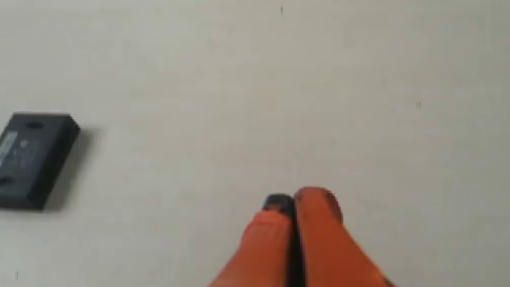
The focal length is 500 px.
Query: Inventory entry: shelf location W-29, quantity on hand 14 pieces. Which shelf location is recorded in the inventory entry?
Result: Shelf location W-29
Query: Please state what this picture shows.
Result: The picture shows a pale surface with a dark rectangular object at the left and orange gripper fingers at the bottom.
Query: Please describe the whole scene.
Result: A pale, lightly speckled surface fills most of the view and is largely empty. A black rectangular object with a faint light marking lies at the left edge, casting a soft shadow. Two orange gripper fingers with a dark part between them extend up from the bottom of the frame.
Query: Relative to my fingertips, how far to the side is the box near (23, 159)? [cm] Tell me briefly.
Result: For the box near (23, 159): 21.2 cm to the left.
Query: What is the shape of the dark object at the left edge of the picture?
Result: It is a flat, rectangular block.
